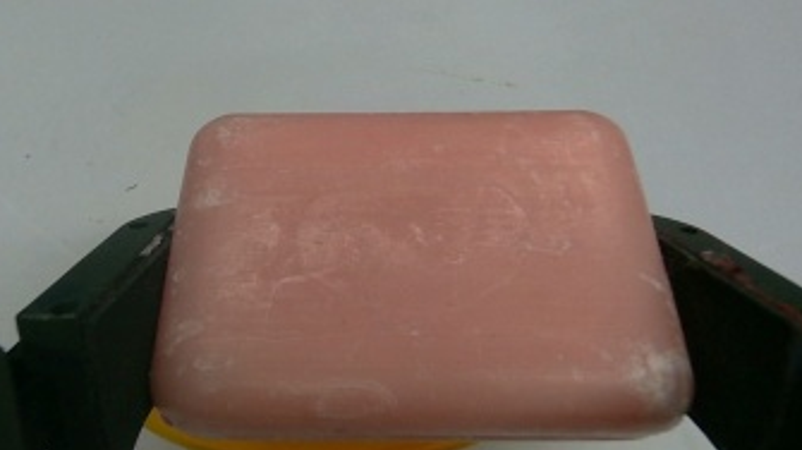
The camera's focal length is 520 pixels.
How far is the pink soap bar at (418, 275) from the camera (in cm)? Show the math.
True size ≈ 7.2 cm
Opposite edges: (168, 275), (664, 275)
Size in pixels = 664 − 168 = 496 px
Distance from the camera = focal length × true size / size in pixels = 520 × 7.2 / 496 = 7.5 cm
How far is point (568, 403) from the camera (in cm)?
6.6
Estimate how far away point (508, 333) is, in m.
0.069
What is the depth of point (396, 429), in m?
0.067
